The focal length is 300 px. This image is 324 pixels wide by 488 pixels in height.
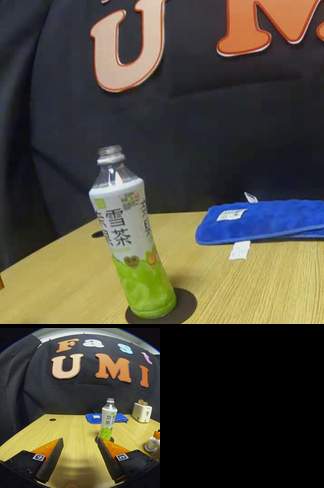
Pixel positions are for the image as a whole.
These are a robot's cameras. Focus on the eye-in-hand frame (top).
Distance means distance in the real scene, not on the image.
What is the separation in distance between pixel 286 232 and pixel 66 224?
2.700 feet

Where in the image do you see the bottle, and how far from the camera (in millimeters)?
(129, 246), 326 millimeters

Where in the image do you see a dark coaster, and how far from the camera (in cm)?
[183,308], 34.5 cm

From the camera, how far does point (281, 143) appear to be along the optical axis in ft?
2.26

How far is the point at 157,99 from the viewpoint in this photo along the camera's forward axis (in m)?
0.83

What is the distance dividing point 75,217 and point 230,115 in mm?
666

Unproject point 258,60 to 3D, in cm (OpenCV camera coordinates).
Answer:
(21.4, -29.7, 67.9)

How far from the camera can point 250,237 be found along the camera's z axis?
53.7 cm

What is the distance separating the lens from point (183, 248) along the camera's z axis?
580mm

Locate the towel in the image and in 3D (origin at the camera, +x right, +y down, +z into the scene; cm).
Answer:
[290, 219], at (25.4, 12.8, 53.2)

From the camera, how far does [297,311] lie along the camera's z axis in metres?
0.27

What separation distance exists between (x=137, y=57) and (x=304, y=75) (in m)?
0.48

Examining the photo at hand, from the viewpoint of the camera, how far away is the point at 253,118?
0.71m

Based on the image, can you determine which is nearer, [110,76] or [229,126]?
[229,126]

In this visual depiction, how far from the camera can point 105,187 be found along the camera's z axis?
321 mm

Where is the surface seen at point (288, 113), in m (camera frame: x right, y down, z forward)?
(0.296, -0.142, 0.667)

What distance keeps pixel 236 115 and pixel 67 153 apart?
1.952 feet

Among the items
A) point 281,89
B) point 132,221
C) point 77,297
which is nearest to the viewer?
point 132,221

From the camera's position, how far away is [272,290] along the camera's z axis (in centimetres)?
33.8

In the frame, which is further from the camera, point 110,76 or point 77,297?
point 110,76
